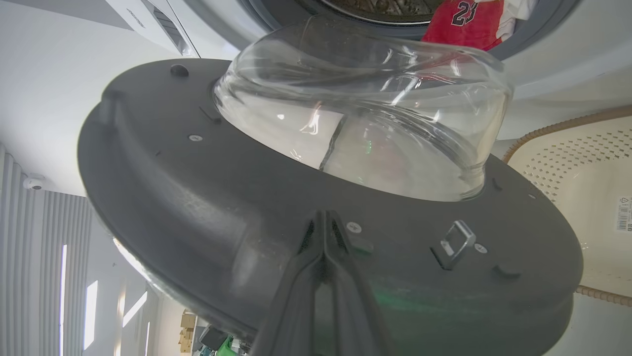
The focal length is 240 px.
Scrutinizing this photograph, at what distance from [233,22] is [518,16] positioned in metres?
0.336

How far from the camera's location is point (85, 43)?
4.299 ft

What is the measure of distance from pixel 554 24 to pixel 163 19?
1.512 ft

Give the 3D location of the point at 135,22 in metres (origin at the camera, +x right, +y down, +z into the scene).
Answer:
(-0.280, -0.245, 0.359)

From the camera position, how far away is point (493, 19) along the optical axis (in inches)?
10.56

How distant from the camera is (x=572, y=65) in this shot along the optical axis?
255 millimetres

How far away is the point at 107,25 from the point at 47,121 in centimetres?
89.5

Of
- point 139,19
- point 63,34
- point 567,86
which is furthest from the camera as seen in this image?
point 63,34

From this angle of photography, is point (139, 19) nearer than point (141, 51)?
Yes

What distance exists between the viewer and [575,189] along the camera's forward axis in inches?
15.77

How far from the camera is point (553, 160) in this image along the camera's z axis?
40.4 centimetres

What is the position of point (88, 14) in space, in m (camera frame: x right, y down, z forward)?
(-1.248, -0.912, 1.233)

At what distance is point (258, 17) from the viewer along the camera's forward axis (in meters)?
0.296

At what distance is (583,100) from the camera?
305 millimetres

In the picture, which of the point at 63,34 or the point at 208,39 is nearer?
the point at 208,39

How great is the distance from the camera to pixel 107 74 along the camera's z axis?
1.449m

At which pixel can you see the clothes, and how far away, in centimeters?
(463, 25), 30.5 centimeters

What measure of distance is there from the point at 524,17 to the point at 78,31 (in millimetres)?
1979
